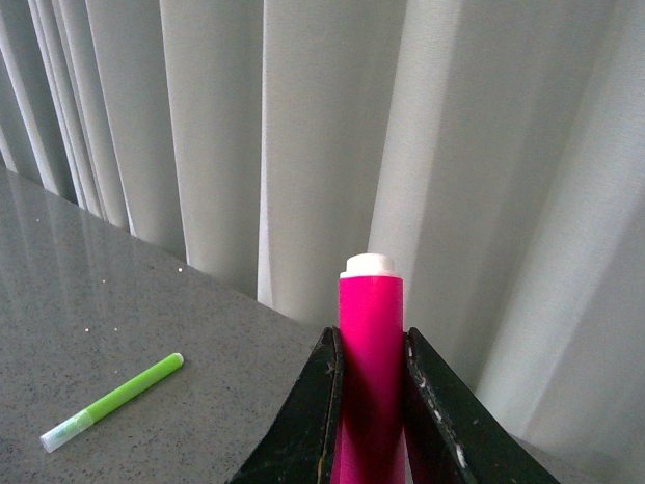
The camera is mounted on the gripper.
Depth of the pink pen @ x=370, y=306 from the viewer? 9 cm
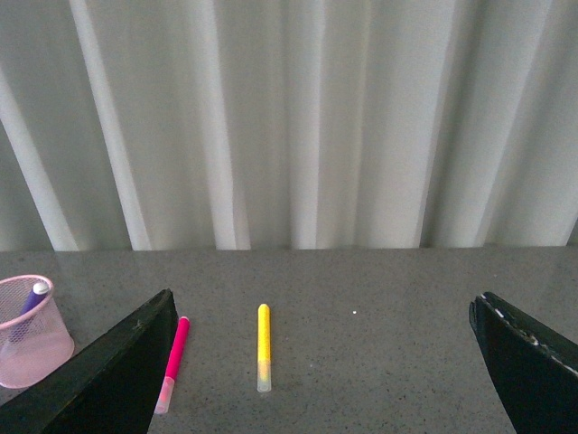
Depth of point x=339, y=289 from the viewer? 55 cm
